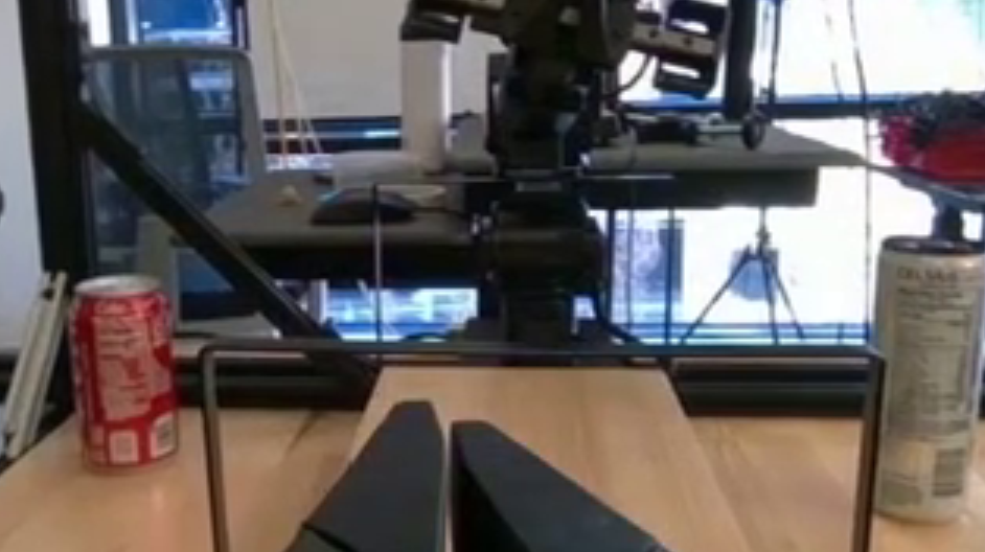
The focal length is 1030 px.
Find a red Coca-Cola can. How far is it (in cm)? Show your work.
Location: (123, 384)
Endpoints: (118, 276), (128, 464)
Size in pixels = sqrt((128 - 118)^2 + (464 - 276)^2) = 188 px
Actual size: about 12.3 cm
Distance from the camera = focal length * actual size / size in pixels = 1030 * 12.3 / 188 = 67.4 cm
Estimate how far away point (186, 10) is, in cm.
321.5
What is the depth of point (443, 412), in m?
0.644
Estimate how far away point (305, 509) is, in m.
0.615
